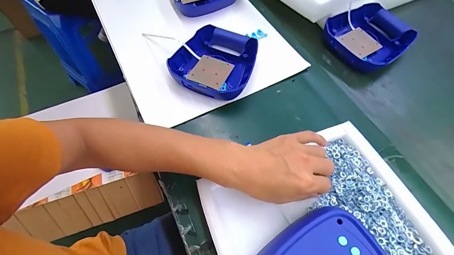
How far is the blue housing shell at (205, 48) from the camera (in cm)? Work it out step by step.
Endpoints: (167, 59), (247, 83)
Real span: about 18.4 cm
Apparent span = sqrt((247 - 167)^2 + (83 - 59)^2) = 84 px
Focal length: about 250 px
Distance = focal length * real span / apparent span = 250 * 18.4 / 84 = 54.8 cm
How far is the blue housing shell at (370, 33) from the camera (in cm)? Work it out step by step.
Endpoints: (327, 18), (390, 63)
Real span: about 18.2 cm
Apparent span = sqrt((390 - 327)^2 + (63 - 18)^2) = 77 px
Distance = focal length * real span / apparent span = 250 * 18.2 / 77 = 59.1 cm
